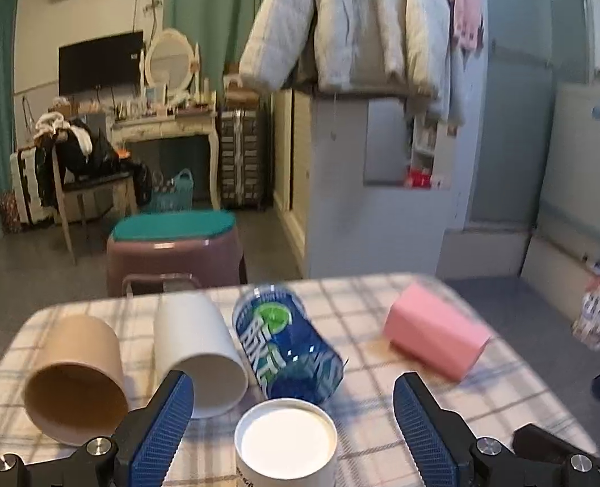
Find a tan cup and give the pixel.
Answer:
[75, 383]

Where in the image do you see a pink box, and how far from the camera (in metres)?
[433, 331], 0.300 metres

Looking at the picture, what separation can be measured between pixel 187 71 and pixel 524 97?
218.5 cm

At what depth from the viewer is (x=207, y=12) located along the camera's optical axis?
2.18m

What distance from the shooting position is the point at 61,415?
214mm

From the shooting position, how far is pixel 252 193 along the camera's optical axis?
2.40 m

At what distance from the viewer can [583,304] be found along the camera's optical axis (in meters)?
1.14

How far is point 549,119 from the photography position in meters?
1.34

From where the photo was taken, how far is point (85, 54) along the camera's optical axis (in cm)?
207.3

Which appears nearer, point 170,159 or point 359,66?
point 359,66

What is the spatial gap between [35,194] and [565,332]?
11.073 feet

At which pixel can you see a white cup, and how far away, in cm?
(198, 352), 23.3 cm

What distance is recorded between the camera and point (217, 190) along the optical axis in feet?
7.70

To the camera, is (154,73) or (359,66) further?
(154,73)

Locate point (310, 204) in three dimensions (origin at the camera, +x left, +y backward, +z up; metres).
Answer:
(-0.037, -1.286, 0.143)

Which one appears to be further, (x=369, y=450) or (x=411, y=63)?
(x=411, y=63)

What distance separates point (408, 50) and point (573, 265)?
1187 millimetres

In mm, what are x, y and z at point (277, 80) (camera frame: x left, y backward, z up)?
(60, -903, 460)

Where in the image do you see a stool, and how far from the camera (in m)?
(175, 250), 0.718 m

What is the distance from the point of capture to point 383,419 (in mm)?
257

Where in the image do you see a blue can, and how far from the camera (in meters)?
[285, 346], 0.253 meters

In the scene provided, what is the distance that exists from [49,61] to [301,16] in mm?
2521
